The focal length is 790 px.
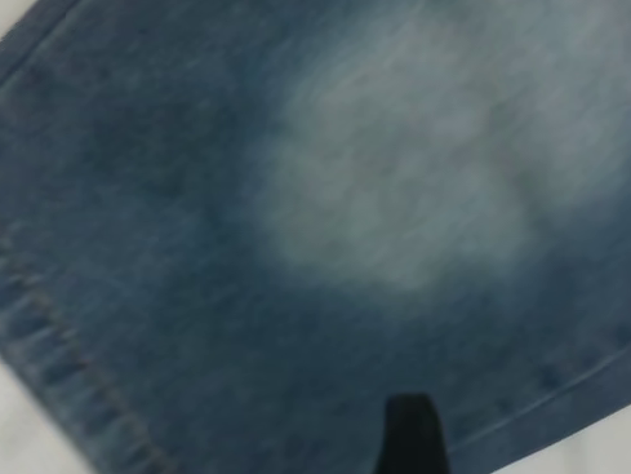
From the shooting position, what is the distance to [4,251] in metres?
0.229

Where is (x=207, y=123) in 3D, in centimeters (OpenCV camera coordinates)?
(-3.1, -3.2, 22.7)

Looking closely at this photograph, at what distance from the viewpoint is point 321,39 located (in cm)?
22.7

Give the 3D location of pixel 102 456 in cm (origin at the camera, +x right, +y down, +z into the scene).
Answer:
(-6.3, 6.5, 23.4)

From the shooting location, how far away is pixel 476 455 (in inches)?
9.41

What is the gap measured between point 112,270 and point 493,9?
0.430ft

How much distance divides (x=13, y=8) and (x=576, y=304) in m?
0.182

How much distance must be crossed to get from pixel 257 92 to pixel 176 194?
0.122 feet

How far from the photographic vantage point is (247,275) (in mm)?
231

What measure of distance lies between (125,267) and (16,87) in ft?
0.191

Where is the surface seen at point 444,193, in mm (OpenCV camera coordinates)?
(38, -13, 236)

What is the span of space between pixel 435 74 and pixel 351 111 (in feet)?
0.086

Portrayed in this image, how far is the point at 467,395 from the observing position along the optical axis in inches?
9.33

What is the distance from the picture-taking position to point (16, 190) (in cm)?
22.7

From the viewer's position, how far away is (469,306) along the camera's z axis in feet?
0.773

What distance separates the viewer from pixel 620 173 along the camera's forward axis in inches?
9.21

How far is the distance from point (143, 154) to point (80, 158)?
0.018 metres

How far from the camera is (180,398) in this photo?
0.232 m
